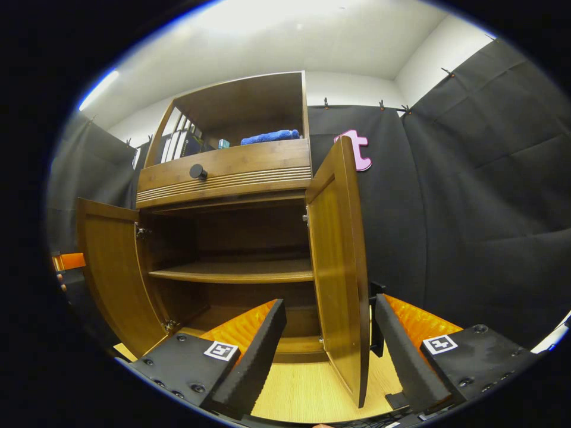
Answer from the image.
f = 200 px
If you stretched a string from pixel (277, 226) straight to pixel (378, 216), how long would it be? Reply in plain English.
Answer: In the real scene, pixel (277, 226) and pixel (378, 216) are separated by 56.4 cm, point to point.
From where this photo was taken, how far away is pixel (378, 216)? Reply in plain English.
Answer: The depth at pixel (378, 216) is 94.9 cm.
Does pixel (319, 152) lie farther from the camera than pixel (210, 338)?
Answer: Yes.
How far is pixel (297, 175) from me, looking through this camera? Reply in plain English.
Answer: Seen from the camera, pixel (297, 175) lies at a depth of 46.5 cm.
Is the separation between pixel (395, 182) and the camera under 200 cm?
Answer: Yes.
